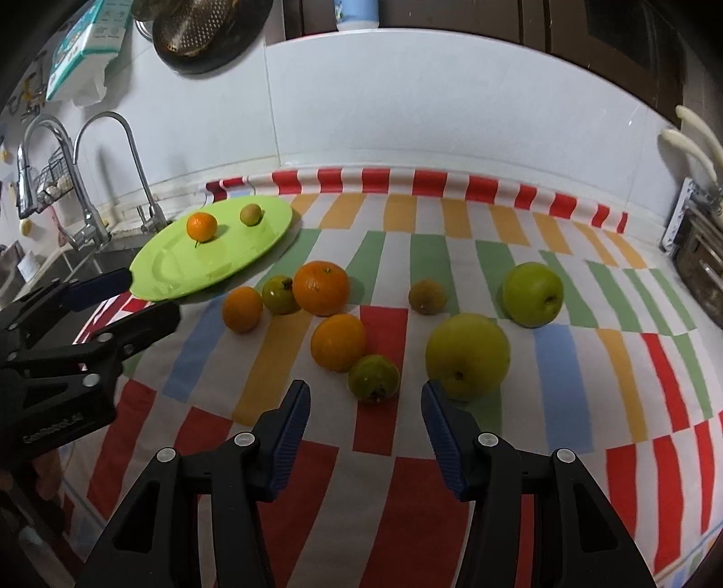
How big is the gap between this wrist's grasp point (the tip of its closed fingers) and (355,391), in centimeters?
2.3

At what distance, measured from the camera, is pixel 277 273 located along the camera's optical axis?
0.249 m

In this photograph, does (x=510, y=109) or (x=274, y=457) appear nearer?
(x=274, y=457)

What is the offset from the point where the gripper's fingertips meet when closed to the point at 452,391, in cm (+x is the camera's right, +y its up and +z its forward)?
(4.6, -0.6, 1.2)

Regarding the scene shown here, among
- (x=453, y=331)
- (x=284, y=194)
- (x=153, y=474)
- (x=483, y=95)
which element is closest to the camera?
(x=153, y=474)

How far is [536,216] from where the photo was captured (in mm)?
324

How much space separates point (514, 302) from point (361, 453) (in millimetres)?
145

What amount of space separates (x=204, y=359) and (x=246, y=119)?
0.365 m

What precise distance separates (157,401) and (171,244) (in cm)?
23.7

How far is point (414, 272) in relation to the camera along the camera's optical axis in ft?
0.789

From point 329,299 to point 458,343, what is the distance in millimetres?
94

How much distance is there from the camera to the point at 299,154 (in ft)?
1.199

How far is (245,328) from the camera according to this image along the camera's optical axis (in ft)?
0.628

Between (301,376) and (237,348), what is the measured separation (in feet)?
0.188

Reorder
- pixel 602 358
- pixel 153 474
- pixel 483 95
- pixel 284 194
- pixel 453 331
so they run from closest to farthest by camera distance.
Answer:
pixel 153 474
pixel 453 331
pixel 602 358
pixel 483 95
pixel 284 194

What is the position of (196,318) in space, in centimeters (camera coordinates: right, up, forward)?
(-14.8, -0.6, 21.2)

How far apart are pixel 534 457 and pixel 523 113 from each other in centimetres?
39.9

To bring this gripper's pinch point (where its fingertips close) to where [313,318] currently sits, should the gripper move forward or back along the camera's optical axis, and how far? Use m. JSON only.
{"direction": "forward", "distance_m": 0.079}

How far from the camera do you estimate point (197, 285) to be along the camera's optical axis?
0.721 feet

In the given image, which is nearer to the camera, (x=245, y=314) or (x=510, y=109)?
(x=245, y=314)

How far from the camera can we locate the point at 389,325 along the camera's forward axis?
0.199 metres

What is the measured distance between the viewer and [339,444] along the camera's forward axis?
0.140 meters

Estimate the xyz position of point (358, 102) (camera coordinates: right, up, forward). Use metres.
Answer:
(-0.010, 0.280, 0.298)

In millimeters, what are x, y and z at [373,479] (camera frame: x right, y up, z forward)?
(4, -87, 126)

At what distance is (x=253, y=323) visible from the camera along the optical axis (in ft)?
0.634

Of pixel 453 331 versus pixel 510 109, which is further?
pixel 510 109

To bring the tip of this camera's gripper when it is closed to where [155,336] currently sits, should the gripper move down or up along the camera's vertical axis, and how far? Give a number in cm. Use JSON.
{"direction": "up", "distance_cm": 2.4}
